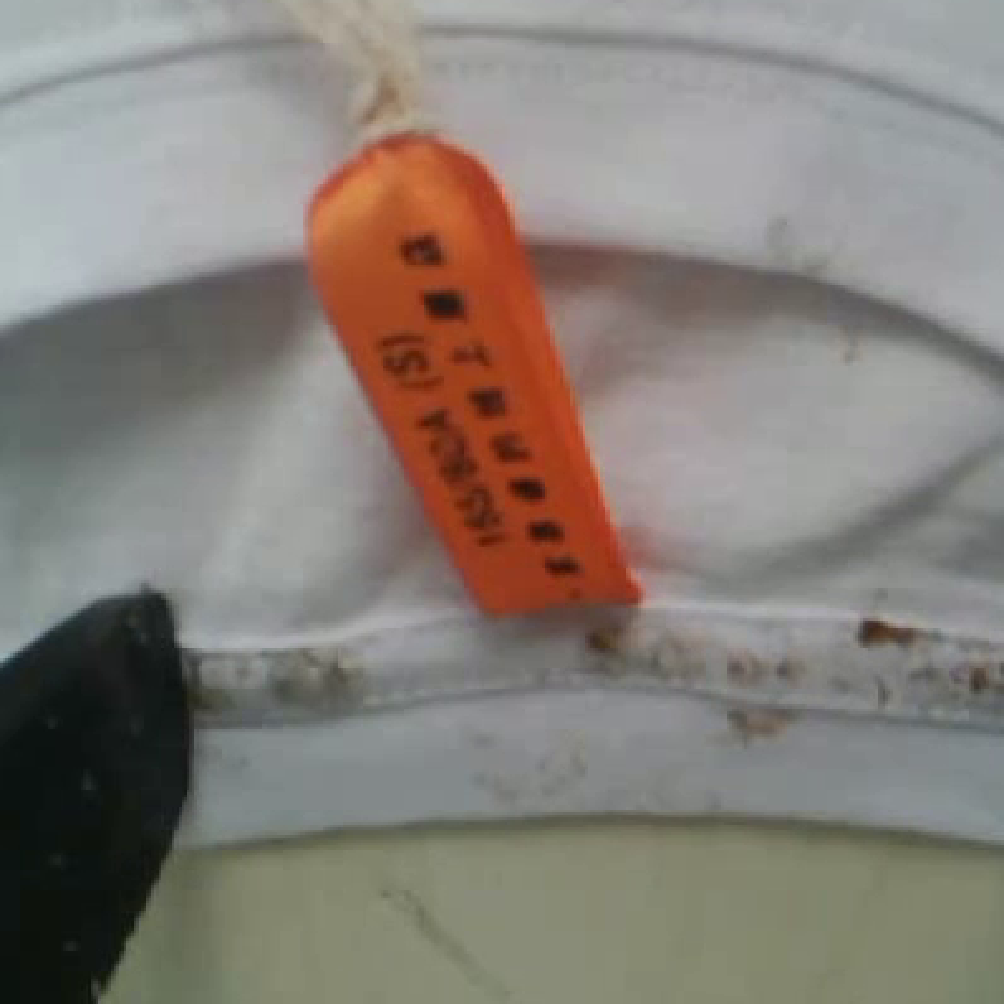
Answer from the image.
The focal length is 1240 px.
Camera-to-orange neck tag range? 9.7 centimetres
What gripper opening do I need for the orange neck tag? 1.5 centimetres
